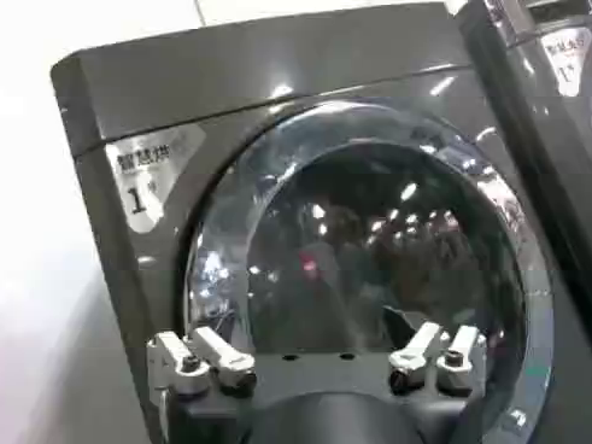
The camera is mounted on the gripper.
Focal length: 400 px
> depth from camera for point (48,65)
That's 118.1 centimeters.
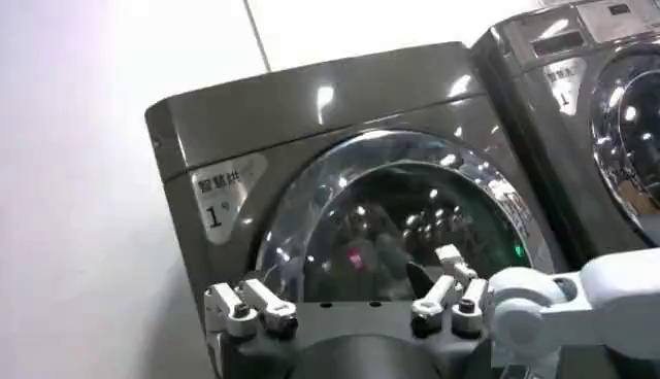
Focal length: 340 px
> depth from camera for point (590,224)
That's 66.1 centimeters.
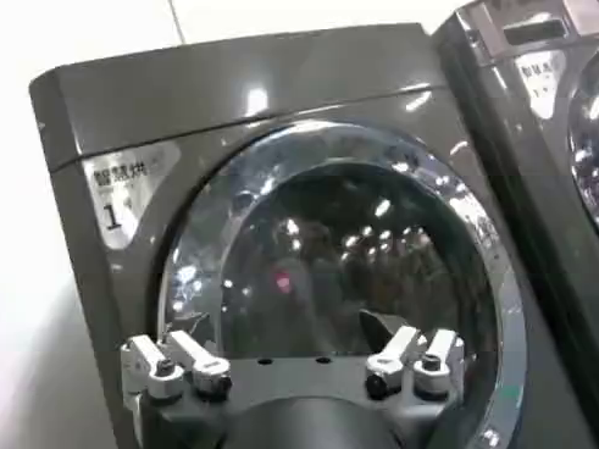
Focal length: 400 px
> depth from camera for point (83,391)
That's 101.7 centimeters.
